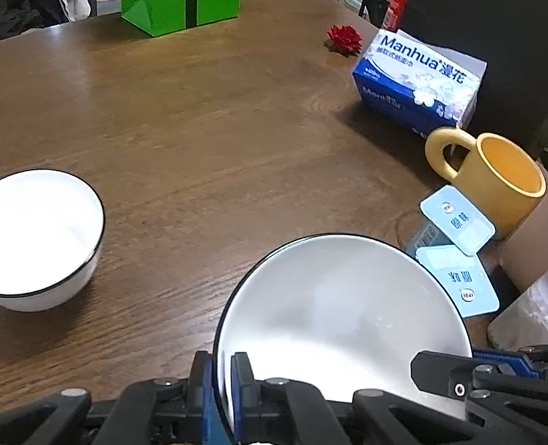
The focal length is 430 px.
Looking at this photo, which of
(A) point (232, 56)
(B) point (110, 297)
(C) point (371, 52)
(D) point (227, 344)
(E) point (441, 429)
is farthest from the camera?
(A) point (232, 56)

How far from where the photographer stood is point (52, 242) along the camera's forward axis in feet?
1.002

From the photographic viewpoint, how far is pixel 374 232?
400mm

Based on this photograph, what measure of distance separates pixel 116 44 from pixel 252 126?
260 millimetres

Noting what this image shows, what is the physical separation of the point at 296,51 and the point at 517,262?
43.3 centimetres

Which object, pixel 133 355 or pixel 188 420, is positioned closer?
pixel 188 420

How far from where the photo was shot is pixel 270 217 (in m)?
0.385

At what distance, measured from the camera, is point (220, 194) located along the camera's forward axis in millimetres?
391

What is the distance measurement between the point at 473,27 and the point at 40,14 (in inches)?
45.37

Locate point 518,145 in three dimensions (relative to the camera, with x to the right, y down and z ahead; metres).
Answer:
(0.307, -0.100, 0.466)

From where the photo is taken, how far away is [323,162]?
1.477 feet

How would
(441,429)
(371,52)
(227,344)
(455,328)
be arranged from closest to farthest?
(441,429), (227,344), (455,328), (371,52)

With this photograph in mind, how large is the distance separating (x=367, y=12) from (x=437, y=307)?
1509 mm

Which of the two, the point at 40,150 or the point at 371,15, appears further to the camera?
the point at 371,15

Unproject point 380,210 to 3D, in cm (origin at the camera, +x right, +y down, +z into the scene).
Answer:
(10.7, -1.3, 42.2)

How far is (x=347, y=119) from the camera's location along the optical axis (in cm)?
51.5

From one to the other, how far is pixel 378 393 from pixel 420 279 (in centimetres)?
9.5

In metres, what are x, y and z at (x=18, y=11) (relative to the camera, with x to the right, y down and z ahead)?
(-0.725, -0.647, 0.982)

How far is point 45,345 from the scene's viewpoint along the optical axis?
0.865 ft

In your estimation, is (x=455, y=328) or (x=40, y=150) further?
(x=40, y=150)

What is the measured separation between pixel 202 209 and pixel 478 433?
0.326 m

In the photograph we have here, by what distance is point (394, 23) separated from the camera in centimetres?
60.7

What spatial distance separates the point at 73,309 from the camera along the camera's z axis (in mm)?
287
